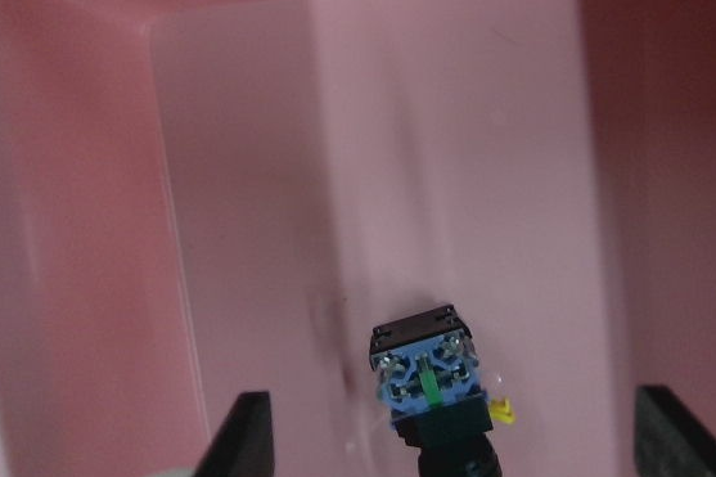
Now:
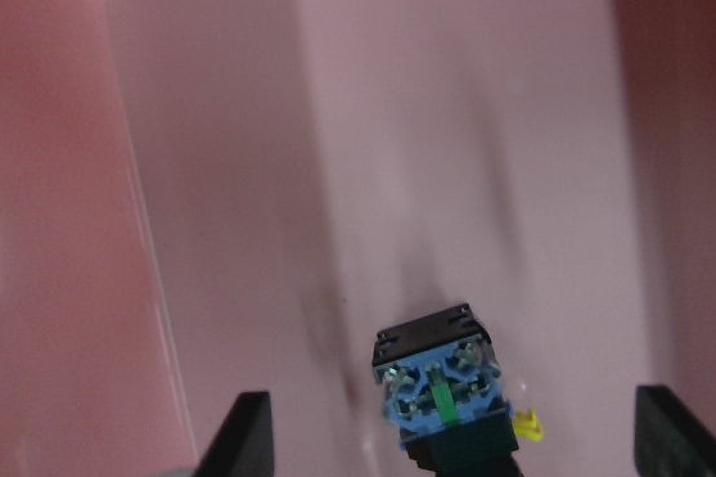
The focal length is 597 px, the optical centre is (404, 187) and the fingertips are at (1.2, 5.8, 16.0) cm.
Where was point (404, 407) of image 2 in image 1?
[396, 391]
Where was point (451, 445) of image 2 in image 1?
[435, 424]
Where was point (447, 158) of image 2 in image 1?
[439, 178]
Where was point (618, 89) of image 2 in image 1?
[587, 124]
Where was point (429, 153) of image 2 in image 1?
[423, 173]
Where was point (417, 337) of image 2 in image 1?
[408, 331]
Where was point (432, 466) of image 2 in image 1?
[418, 443]
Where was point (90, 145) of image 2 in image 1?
[132, 157]
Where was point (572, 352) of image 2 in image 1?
[542, 350]
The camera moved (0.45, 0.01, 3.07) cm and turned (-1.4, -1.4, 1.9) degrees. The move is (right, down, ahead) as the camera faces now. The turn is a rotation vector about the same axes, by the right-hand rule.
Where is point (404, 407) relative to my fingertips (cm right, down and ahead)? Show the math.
Match in image 1: (396, 391)
Lens distortion: small
Without the rotation = (396, 391) rotated by (1.4, 1.4, -1.9) degrees = (417, 375)
Parallax in y = 375 - 407 = -32 px
Pixels from centre = 375 - 187 = 188 px
Depth = (focal length · move down - pixels from centre · move ahead) / parallax = (597 · 0.01 - 188 · 3.07) / (-32) = (5.97 - 577.16) / (-32) = -571.19 / (-32) = 17.8 cm
Right of the camera = (x - centre x) · depth / focal length = (404 - 404) · 17.8 / 597 = 0.0 cm
Down from the camera = (y - centre y) · depth / focal length = (407 - 187) · 17.8 / 597 = 6.6 cm
Offset = (right, down, depth) - fingertips = (0.0, 6.6, 17.8) - (1.2, 5.8, 16.0) = (-1.2, 0.8, 1.8) cm
If I closed now, would that point be between the fingertips? no
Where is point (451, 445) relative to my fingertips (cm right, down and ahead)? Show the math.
Match in image 1: (435, 424)
Lens distortion: small
Without the rotation = (435, 424) rotated by (1.4, 1.4, -1.9) degrees = (457, 406)
Parallax in y = 406 - 445 = -39 px
Pixels from centre = 406 - 187 = 219 px
Depth = (focal length · move down - pixels from centre · move ahead) / parallax = (597 · 0.01 - 219 · 3.07) / (-39) = (5.97 - 672.33) / (-39) = -666.36 / (-39) = 17.1 cm
Right of the camera = (x - centre x) · depth / focal length = (451 - 404) · 17.1 / 597 = 1.3 cm
Down from the camera = (y - centre y) · depth / focal length = (445 - 187) · 17.1 / 597 = 7.4 cm
Offset = (right, down, depth) - fingertips = (1.3, 7.4, 17.1) - (1.2, 5.8, 16.0) = (0.1, 1.6, 1.1) cm
If I closed now, would that point be between the fingertips? maybe
